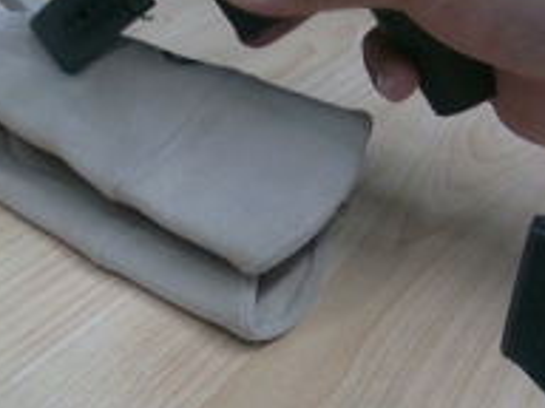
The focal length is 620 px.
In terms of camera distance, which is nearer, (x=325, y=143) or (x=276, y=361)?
(x=276, y=361)

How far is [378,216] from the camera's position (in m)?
0.24

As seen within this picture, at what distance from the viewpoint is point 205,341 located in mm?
175

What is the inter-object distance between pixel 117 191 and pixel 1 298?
5.0 centimetres

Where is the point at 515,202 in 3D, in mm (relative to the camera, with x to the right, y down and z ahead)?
(90, 0, 258)

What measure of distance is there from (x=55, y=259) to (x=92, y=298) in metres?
0.02

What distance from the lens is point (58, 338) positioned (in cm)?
16.8

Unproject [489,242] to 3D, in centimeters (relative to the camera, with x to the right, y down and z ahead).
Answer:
(7.4, 1.4, 23.4)

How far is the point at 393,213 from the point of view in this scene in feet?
0.79

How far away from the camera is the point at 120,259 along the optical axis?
0.631 ft

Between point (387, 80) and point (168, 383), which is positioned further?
point (387, 80)

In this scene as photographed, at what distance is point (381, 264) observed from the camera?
0.709ft

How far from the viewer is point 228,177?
0.19 metres

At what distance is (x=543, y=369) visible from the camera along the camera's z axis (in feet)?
0.31

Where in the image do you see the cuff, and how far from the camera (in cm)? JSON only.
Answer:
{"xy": [285, 284], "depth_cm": 19.7}

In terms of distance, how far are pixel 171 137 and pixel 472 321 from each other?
10.7 cm

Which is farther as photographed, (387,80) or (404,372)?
(387,80)

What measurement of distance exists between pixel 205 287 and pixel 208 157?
41 mm

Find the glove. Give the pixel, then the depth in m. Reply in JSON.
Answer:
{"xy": [185, 157], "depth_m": 0.194}
